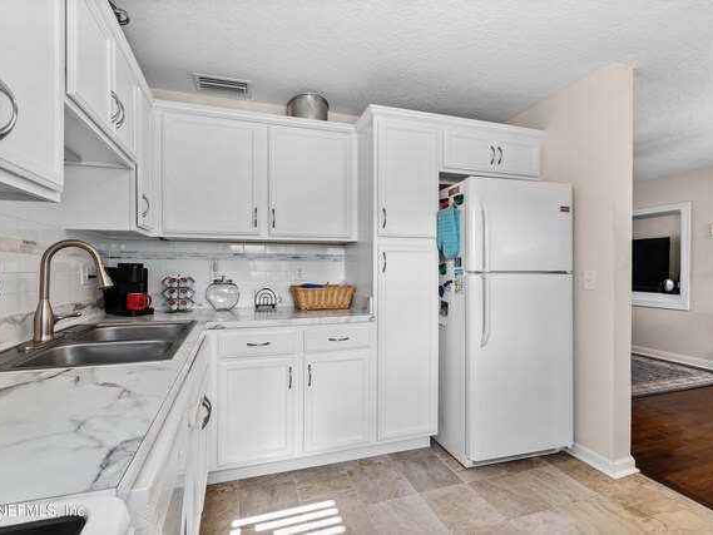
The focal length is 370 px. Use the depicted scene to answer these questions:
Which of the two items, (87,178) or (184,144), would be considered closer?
(87,178)

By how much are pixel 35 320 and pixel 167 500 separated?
1.11 m

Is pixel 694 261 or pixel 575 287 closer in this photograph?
pixel 575 287

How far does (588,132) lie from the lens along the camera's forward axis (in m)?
2.43

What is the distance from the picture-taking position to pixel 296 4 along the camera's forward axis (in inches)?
69.5

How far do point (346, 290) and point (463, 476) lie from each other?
136 centimetres

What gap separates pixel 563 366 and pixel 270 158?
234 centimetres

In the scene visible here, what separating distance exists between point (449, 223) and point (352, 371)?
3.67ft

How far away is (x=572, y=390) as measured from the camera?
8.02 feet

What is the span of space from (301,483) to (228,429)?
52 cm

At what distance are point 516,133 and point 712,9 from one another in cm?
108

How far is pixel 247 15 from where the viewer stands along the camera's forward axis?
6.02 ft

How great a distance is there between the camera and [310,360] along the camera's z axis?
2.22 metres

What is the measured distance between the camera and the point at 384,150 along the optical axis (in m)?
2.37

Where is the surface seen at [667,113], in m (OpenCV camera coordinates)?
(2.50, -1.24, 3.04)

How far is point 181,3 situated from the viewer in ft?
5.71

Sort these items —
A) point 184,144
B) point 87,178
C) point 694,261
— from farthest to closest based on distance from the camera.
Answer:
point 694,261 > point 184,144 > point 87,178

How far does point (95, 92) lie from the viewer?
1.30m

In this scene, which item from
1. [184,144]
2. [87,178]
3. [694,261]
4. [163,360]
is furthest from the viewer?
[694,261]

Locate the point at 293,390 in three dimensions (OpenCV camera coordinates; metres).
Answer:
(-0.38, 0.73, 2.19)

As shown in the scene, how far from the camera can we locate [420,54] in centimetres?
218

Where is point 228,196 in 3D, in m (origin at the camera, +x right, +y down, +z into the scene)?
(-0.82, -0.46, 2.35)

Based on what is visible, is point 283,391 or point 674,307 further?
point 674,307
